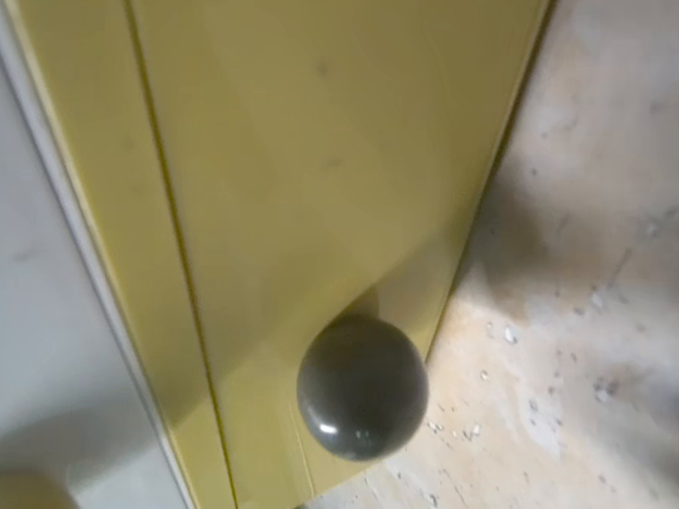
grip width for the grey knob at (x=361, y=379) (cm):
2.8
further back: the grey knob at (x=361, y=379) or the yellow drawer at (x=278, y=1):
grey knob
